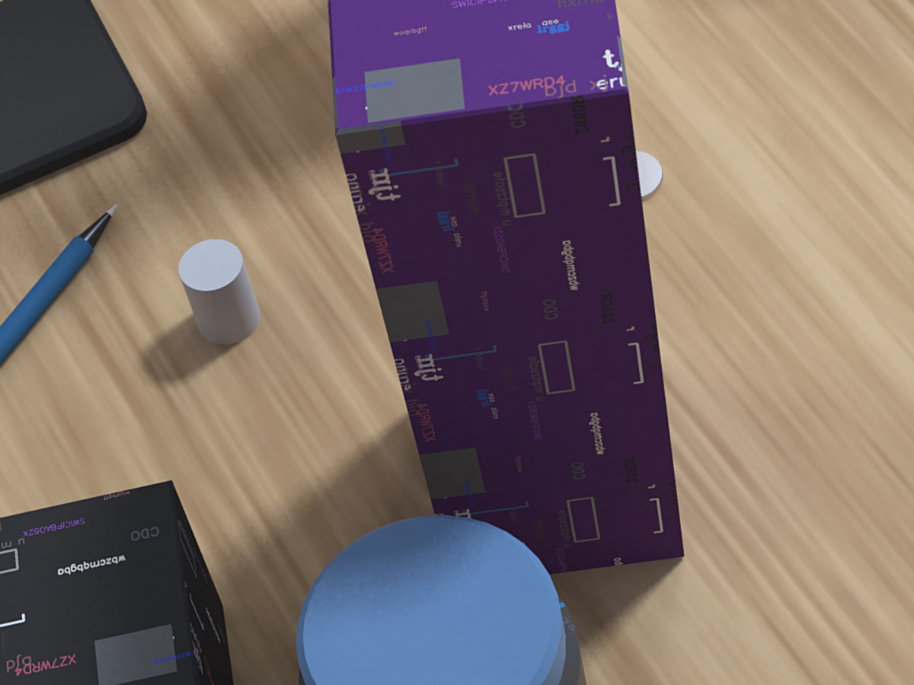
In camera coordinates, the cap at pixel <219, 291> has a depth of 30 inches.
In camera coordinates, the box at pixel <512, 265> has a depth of 24 inches.
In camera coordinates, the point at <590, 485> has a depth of 27 inches.
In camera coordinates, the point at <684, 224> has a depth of 31 inches.
